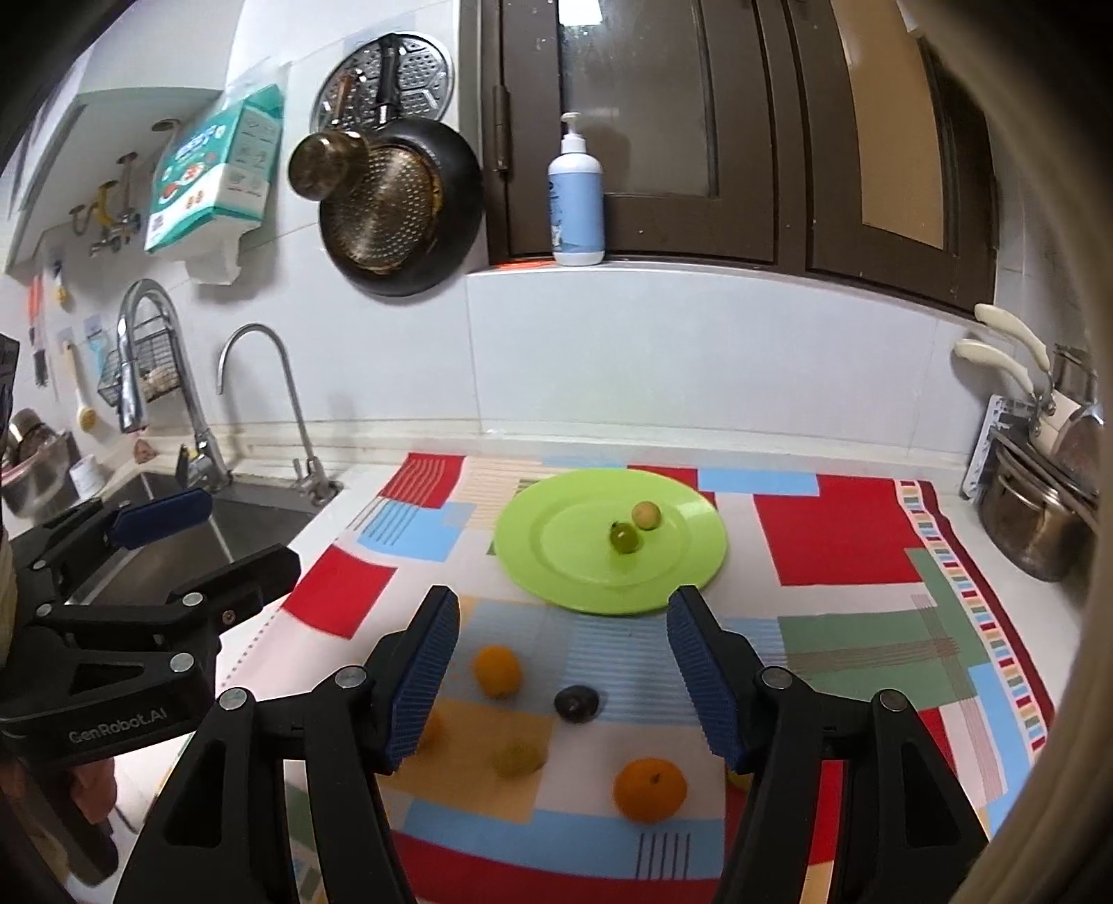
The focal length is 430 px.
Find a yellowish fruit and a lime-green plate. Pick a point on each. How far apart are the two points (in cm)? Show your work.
Yellowish fruit: at (646, 516), depth ~ 41.7 cm
Lime-green plate: at (550, 555), depth ~ 39.6 cm
Difference across the image ~ 10.0 cm
Depth difference = 41.7 - 39.6 = 2.1 cm
Distance = sqrt(difference across the image**2 + depth difference**2) = sqrt(10.0**2 + 2.1**2) = 10.2 cm
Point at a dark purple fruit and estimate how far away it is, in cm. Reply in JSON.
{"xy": [577, 703], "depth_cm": 24.1}
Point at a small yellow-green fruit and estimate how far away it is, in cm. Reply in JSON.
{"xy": [518, 757], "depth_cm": 21.0}
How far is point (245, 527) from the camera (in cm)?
48.8
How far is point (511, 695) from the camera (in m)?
0.270
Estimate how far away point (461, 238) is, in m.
0.411
